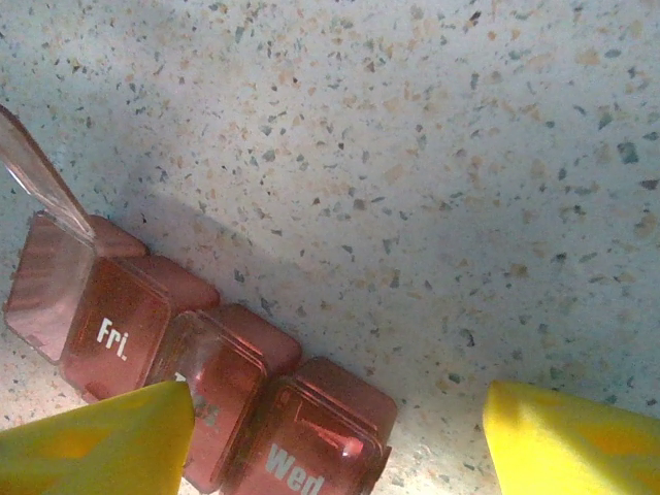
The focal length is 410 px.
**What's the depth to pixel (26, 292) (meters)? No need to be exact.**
0.12

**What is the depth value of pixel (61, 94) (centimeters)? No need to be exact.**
14

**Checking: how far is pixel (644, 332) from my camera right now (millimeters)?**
84

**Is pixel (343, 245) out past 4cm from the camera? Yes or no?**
yes

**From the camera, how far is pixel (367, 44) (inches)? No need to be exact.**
4

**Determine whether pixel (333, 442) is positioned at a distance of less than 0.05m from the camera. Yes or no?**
no

